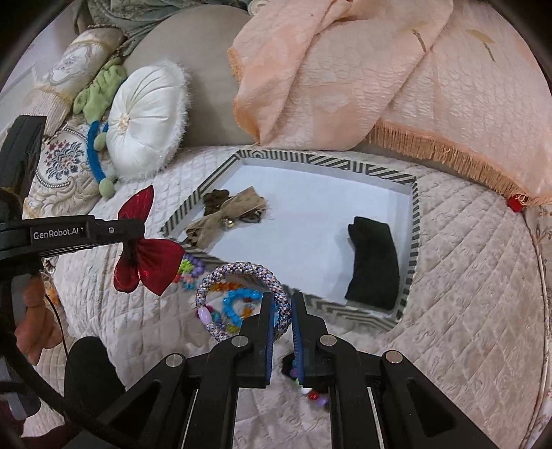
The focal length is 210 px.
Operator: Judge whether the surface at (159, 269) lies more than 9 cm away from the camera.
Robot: Yes
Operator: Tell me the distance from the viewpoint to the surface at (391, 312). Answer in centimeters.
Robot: 18.7 cm
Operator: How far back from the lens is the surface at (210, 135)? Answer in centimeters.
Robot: 55.8 cm
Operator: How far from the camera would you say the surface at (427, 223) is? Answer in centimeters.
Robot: 24.8 cm
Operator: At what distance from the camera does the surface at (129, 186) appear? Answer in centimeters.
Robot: 51.4 cm
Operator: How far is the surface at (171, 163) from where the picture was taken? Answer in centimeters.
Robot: 52.3 cm
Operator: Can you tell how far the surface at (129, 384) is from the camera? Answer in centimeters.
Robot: 17.8 cm
